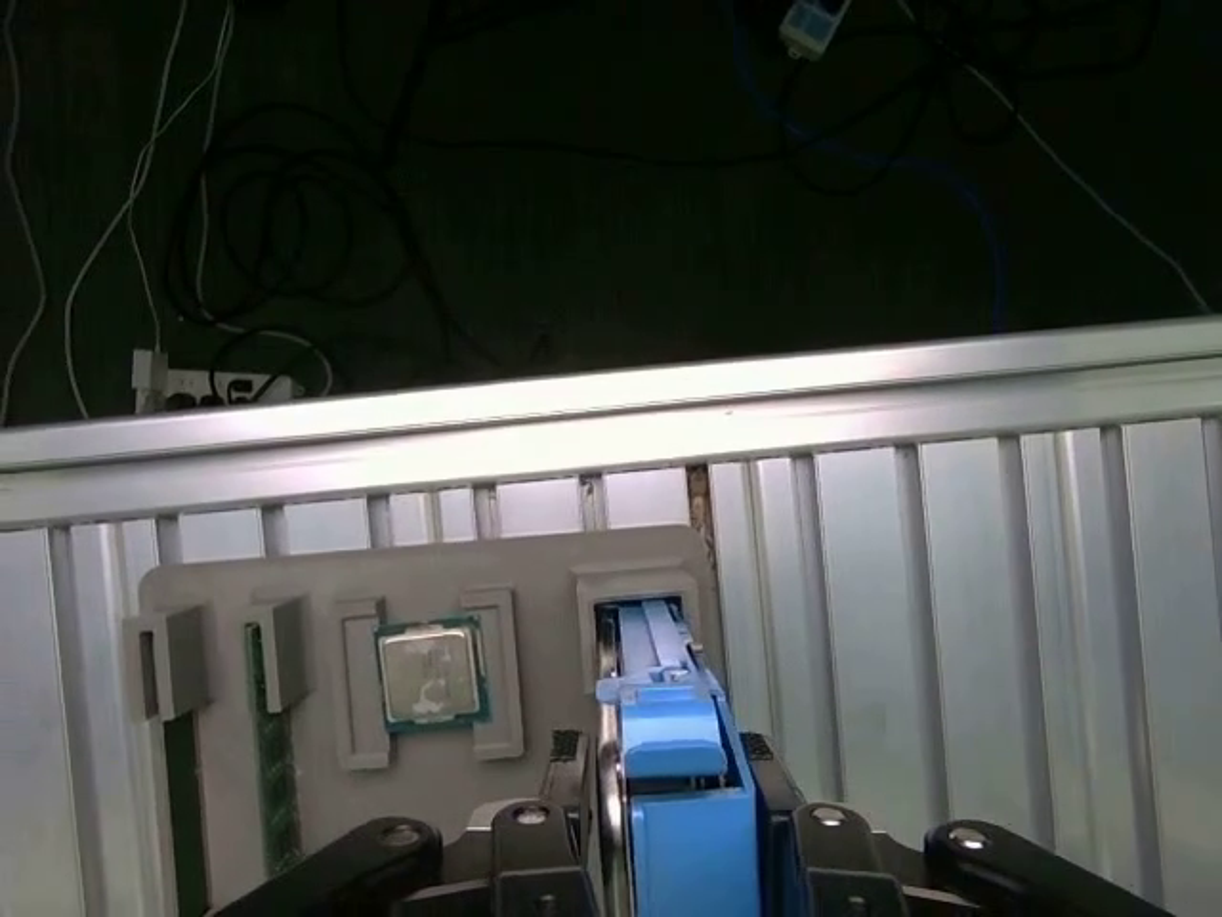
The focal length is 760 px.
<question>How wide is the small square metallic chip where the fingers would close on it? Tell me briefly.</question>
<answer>The span of the small square metallic chip from edge to edge is 3.5 cm.</answer>
